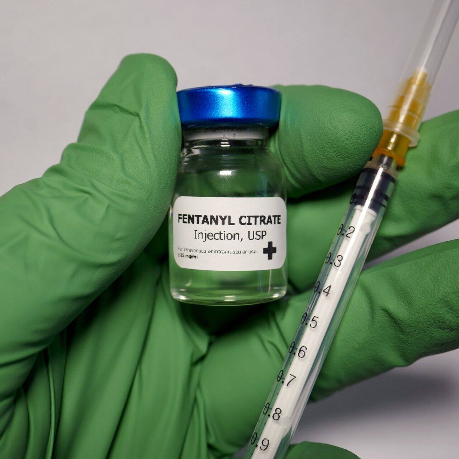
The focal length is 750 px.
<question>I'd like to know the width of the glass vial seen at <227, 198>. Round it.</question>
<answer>2 cm</answer>
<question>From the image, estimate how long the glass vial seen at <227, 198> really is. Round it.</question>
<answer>4 cm</answer>
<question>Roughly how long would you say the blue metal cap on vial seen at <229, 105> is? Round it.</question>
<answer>2 cm</answer>
